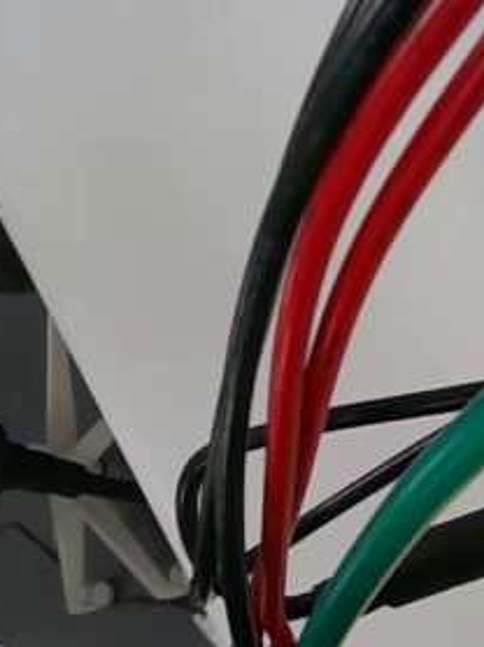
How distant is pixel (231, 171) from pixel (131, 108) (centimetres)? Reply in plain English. It's about 7.1 cm.
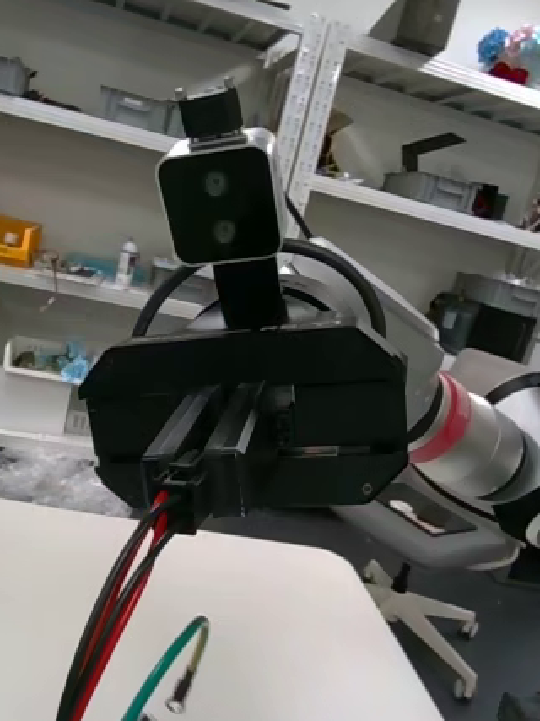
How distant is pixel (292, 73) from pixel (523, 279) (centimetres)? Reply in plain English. It's about 167.9 cm.
